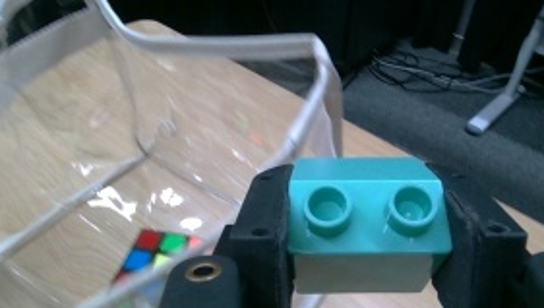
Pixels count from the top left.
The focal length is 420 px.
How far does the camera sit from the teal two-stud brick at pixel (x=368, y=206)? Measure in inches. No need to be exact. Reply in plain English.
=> The teal two-stud brick at pixel (x=368, y=206) lies at roughly 3 in from the camera.
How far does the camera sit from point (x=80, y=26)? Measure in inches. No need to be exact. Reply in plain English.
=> Point (x=80, y=26) lies at roughly 13 in from the camera.
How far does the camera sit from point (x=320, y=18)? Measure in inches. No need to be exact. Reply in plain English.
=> Point (x=320, y=18) lies at roughly 64 in from the camera.
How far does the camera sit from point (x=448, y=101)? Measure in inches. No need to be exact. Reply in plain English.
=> Point (x=448, y=101) lies at roughly 68 in from the camera.
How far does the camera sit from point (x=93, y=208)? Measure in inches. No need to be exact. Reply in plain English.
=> Point (x=93, y=208) lies at roughly 16 in from the camera.
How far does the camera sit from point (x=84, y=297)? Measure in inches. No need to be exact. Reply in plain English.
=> Point (x=84, y=297) lies at roughly 13 in from the camera.
